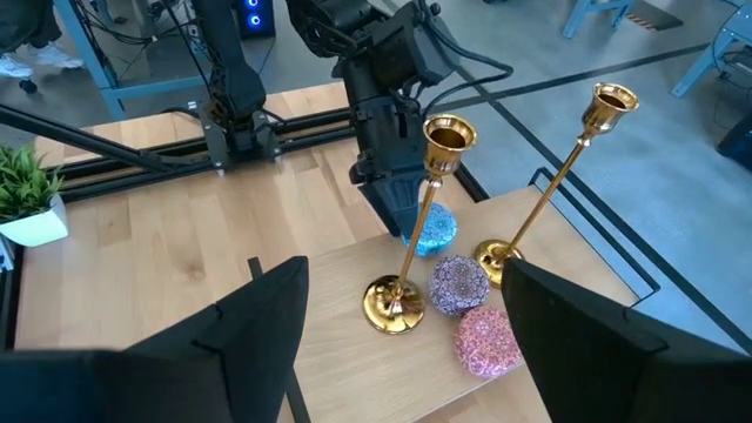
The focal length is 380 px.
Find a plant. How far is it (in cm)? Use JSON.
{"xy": [29, 189], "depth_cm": 50.8}
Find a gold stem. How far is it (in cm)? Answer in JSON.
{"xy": [435, 181], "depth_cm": 25.7}
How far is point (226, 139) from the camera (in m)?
0.704
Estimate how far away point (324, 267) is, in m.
0.435
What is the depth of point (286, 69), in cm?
239.2
